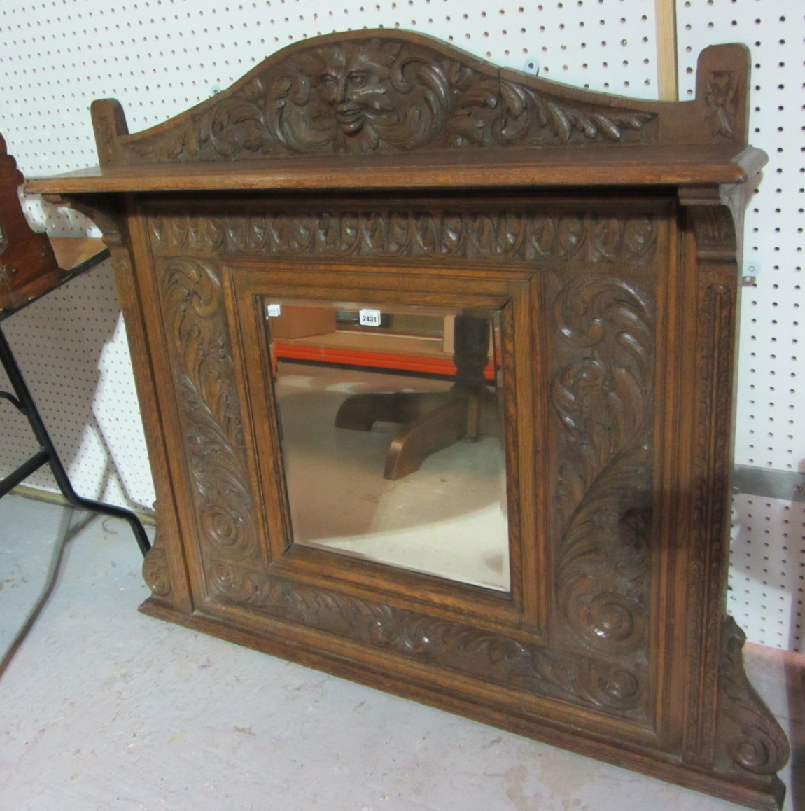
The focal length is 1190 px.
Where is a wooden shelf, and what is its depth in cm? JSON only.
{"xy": [429, 173], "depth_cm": 169.6}
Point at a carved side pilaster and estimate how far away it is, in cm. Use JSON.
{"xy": [708, 468], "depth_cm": 179.3}
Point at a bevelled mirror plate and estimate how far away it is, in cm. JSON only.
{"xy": [393, 433], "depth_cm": 212.8}
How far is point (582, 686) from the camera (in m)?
2.014
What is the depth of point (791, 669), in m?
2.127
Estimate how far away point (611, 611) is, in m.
1.948
